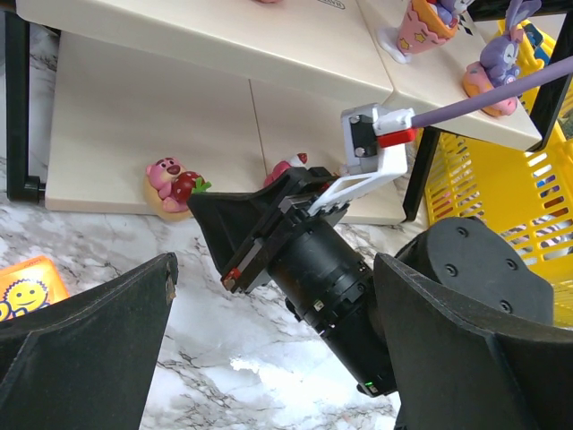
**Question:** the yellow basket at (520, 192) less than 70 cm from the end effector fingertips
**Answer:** Yes.

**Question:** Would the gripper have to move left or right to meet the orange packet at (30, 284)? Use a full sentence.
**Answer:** From the hand's current position, the orange packet at (30, 284) is to the left.

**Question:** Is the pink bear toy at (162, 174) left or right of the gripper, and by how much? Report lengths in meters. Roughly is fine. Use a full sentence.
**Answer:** The sideways correction needed to align the end effector with the pink bear toy at (162, 174) is 0.11 m left.

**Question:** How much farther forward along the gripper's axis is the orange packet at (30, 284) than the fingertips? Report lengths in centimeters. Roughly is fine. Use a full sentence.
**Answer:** To be level with the orange packet at (30, 284), the gripper must still advance 6 cm.

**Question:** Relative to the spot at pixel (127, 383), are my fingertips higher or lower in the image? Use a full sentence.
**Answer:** The fingertips are higher in the image.

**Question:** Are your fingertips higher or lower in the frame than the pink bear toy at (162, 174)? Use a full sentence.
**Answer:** In the frame, the fingertips appear lower than the pink bear toy at (162, 174).

